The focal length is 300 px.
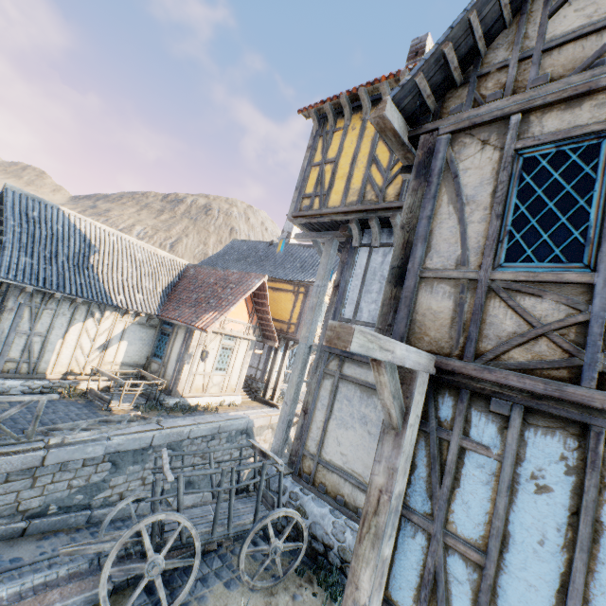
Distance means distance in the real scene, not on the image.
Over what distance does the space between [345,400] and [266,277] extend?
342 inches

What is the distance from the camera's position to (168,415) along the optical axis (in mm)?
11211

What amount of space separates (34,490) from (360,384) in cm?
783

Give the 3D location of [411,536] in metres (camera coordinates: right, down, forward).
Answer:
(1.10, 2.38, 3.09)

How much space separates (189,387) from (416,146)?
1208cm

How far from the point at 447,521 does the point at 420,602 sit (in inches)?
30.6

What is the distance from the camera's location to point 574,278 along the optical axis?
2578 mm

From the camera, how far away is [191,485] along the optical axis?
11102mm

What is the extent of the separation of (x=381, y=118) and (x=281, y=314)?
45.0ft

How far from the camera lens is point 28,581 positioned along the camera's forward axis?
387 centimetres

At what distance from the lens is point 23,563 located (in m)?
4.09

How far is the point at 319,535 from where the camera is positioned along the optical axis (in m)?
5.71

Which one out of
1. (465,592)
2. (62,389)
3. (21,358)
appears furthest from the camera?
(62,389)

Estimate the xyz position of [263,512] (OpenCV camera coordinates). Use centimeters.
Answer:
(-68, 363, 525)

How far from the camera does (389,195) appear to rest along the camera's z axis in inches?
247

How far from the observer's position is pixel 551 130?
9.96 ft

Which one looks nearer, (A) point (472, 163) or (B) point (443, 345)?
(B) point (443, 345)

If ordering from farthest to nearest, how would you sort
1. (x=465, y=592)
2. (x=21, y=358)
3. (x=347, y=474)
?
(x=21, y=358), (x=347, y=474), (x=465, y=592)

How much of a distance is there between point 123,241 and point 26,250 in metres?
4.05

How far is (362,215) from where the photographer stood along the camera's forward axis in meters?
6.64

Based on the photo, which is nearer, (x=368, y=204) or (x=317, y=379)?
(x=368, y=204)

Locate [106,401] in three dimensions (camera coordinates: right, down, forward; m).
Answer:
(-6.60, 3.32, 10.18)

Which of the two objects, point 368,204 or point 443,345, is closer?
point 443,345
